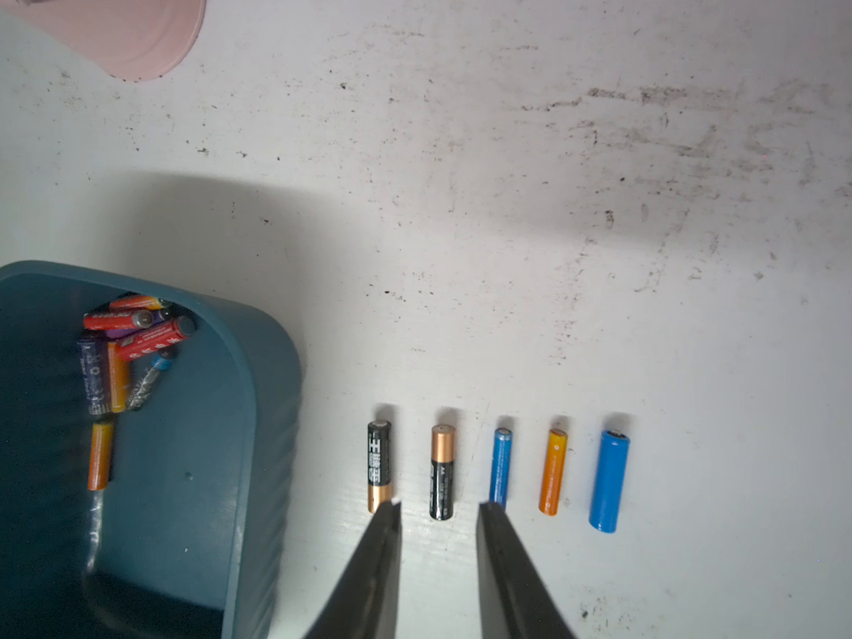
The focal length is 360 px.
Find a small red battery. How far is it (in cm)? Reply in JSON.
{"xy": [171, 331], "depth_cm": 21.7}
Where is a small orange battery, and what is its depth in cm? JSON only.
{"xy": [558, 437], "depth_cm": 19.6}
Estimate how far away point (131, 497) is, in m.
0.24
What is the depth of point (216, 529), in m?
0.23
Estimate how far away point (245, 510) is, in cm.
16.0
